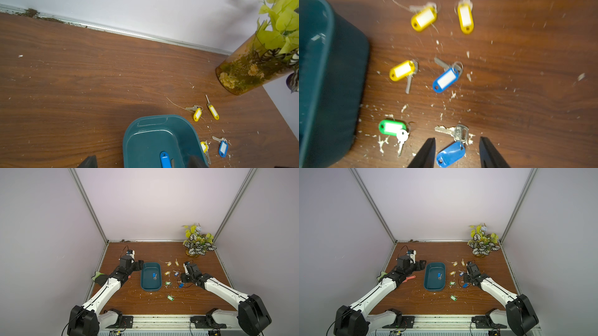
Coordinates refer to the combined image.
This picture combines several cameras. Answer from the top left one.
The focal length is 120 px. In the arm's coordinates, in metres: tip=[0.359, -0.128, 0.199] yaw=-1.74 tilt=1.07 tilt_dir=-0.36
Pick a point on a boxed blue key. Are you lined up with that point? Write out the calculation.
Boxed blue key: at (166, 162)
Going straight down, the gripper lands at: (111, 164)
Offset right in the picture ≈ 0.122 m
Offset up in the picture ≈ 0.004 m
Picture right, in the arm's axes = (cos(yaw), sin(yaw)) = (cos(-1.74), sin(-1.74)) = (-0.168, -0.986)
Picture up, in the arm's axes = (-sin(yaw), cos(yaw)) = (0.986, -0.168)
Move = offset right × picture right + offset up × picture up = 0.122 × (-0.168, -0.986) + 0.004 × (0.986, -0.168) = (-0.017, -0.121) m
New position = tip + move = (0.359, -0.128) + (-0.017, -0.121) = (0.342, -0.249) m
Length of the move = √((-0.017)² + (-0.121)²) = 0.122 m
Lined up (within 0.02 m)? 0.122 ≥ 0.02, so no
